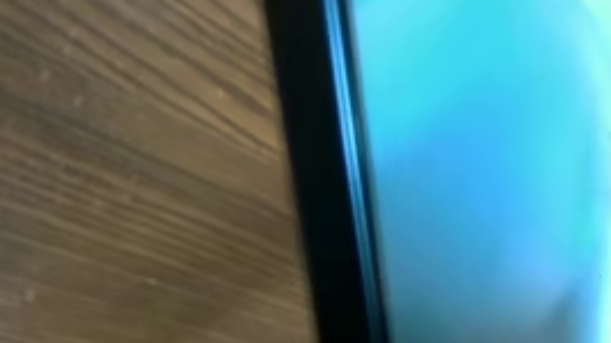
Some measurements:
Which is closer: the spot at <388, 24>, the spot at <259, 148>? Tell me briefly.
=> That would be the spot at <388, 24>.
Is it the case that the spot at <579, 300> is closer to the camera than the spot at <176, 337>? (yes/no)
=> yes
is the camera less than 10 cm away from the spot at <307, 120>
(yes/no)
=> yes
